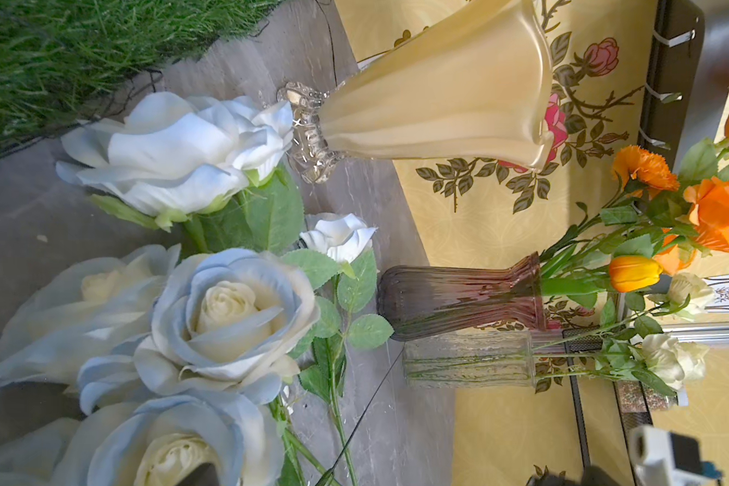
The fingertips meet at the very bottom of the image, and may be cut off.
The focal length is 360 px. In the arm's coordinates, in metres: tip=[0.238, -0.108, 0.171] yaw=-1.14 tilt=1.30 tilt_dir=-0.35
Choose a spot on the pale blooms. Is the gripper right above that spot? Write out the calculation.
Pale blooms: at (183, 460)
Where the gripper would land: (102, 458)
Offset right in the picture ≈ 0.016 m
Offset up in the picture ≈ -0.002 m
Picture right, in the arm's axes = (cos(yaw), sin(yaw)) = (cos(-1.14), sin(-1.14)) = (0.418, -0.909)
Picture up, in the arm's axes = (-sin(yaw), cos(yaw)) = (0.909, 0.418)
Move = offset right × picture right + offset up × picture up = 0.016 × (0.418, -0.909) + (-0.002) × (0.909, 0.418) = (0.005, -0.015) m
New position = tip + move = (0.238, -0.108) + (0.005, -0.015) = (0.243, -0.123) m
Length of the move = √(0.005² + (-0.015)²) = 0.016 m
Lined up (within 0.02 m)? 0.016 < 0.02, so yes
